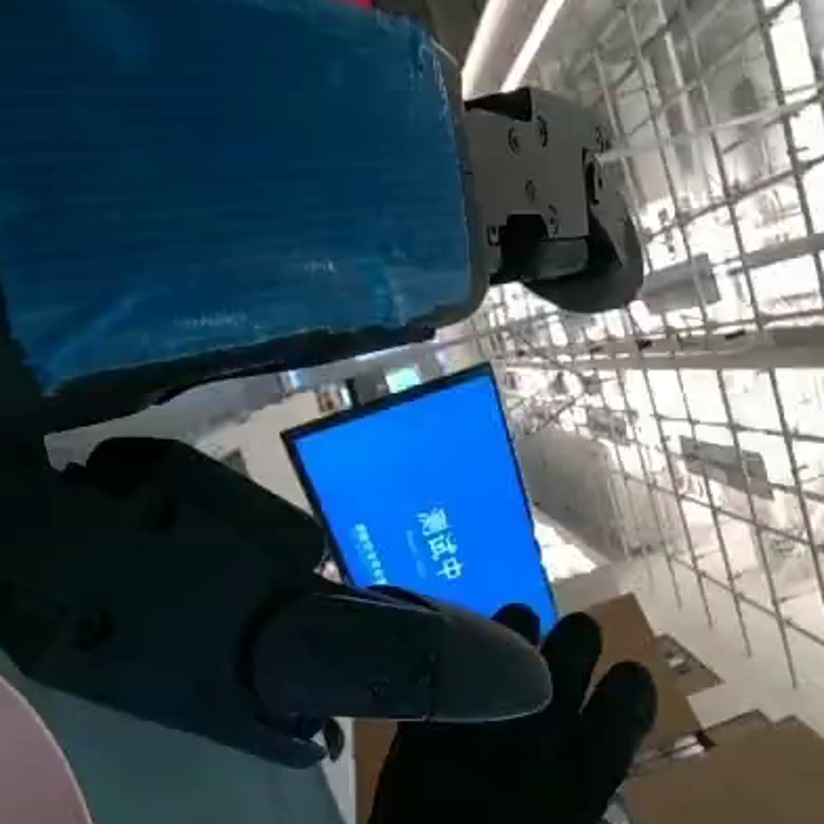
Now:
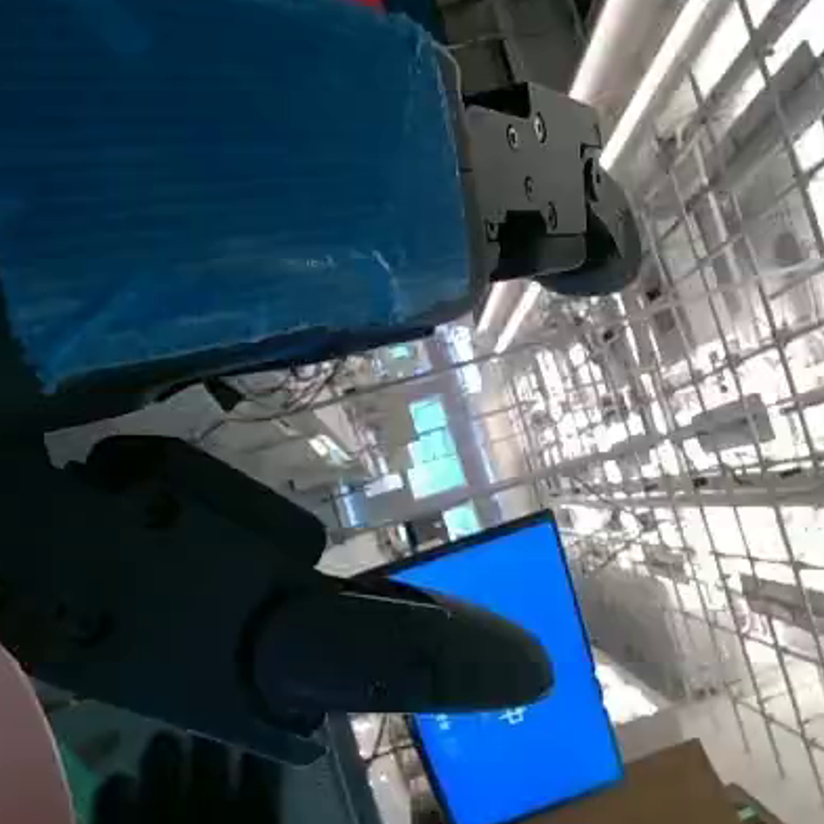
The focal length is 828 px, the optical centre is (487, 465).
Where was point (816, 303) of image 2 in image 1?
[770, 159]
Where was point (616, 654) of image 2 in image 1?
[556, 515]
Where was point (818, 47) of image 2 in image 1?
out of view
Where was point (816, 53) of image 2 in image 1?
out of view
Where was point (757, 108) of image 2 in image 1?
out of view
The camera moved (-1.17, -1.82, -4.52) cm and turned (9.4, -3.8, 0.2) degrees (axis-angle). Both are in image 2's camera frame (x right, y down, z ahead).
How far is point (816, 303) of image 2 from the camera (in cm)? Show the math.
Same point in image 1: (770, 159)
Lens distortion: small
Corrected for the turn = (770, 159) rotated by (-9.4, 3.8, -0.2) degrees = (817, 299)
Shift in y = 299 - 303 = -4 px, too small to triangulate
Estimated depth ~ 386.5 cm
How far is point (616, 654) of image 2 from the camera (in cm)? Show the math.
Same point in image 1: (556, 515)
Lens distortion: small
Corrected for the turn = (556, 515) rotated by (-9.4, 3.8, -0.2) degrees = (615, 655)
Shift in x = 615 - 616 = -1 px, too small to triangulate
Estimated depth ~ 589.1 cm
